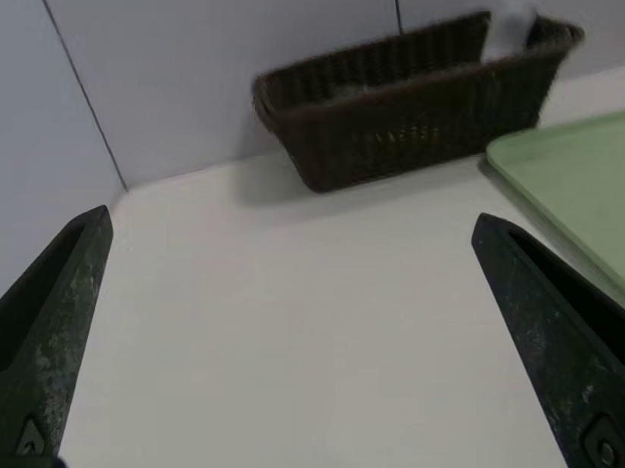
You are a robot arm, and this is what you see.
[INFO] width of the dark basket located at x=414, y=101: 254 mm
